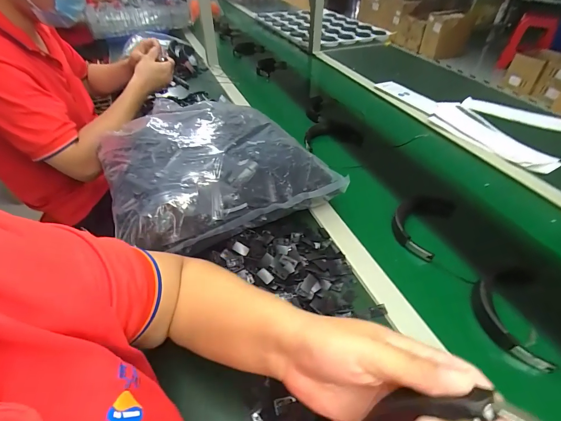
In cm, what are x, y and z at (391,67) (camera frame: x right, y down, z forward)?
(45.6, -59.0, 126.1)

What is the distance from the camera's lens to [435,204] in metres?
0.58

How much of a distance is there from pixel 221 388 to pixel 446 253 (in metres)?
0.42

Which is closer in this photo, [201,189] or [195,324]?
[195,324]

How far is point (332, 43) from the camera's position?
139.0cm

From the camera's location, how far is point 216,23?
1709 millimetres

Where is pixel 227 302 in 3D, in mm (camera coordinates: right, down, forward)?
(-50, 87, 287)

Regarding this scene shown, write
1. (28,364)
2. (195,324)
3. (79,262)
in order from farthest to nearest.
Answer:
(195,324)
(79,262)
(28,364)

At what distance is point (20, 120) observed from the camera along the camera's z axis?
611 mm

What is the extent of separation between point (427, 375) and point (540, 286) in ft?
1.40

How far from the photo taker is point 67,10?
2.249ft

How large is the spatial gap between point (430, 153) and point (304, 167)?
0.40 metres

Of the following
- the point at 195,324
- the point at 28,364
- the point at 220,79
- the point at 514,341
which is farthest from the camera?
the point at 220,79

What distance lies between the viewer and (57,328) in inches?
7.21

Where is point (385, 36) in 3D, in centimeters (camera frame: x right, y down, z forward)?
(49.6, -82.0, 144.5)

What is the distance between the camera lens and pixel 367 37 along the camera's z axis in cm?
142.6

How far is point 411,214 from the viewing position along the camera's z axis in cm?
57.0

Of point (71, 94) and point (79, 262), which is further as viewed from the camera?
point (71, 94)

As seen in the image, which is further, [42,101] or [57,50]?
[57,50]

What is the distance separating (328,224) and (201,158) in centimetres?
25.8

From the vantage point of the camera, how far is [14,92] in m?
0.60

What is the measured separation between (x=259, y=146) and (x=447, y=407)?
0.42 meters
